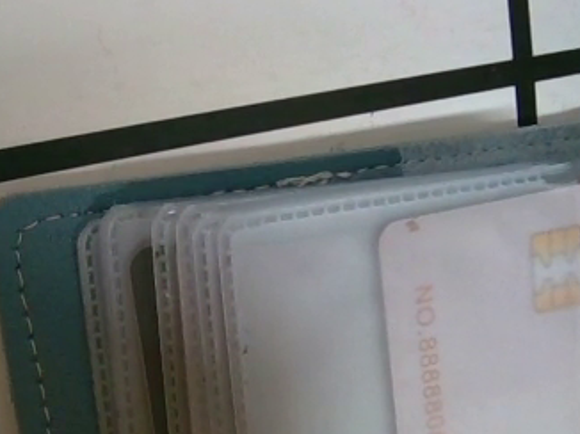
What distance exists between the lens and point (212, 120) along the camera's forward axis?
0.095m

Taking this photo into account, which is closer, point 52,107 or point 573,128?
point 52,107

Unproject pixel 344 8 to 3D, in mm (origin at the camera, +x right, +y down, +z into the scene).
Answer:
(7, -29, 103)

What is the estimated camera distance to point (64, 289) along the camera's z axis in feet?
0.276

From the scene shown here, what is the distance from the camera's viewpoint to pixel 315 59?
10.1 centimetres

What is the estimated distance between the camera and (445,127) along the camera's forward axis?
0.366ft

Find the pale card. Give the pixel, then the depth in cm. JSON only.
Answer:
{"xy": [547, 404], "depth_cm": 10.5}

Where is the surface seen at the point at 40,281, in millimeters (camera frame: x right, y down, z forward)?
(-31, 8, 83)

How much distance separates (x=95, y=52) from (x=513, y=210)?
60 mm

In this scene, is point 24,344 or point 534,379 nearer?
point 24,344

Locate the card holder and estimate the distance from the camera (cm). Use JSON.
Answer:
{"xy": [40, 340], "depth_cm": 8.3}

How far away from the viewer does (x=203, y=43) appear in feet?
0.309

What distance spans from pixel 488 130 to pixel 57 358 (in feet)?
0.241

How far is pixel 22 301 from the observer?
0.083 metres

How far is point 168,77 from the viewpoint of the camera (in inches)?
3.64

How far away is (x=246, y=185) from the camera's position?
9.7 cm

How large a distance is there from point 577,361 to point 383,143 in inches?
1.69

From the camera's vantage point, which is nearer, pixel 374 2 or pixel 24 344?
pixel 24 344
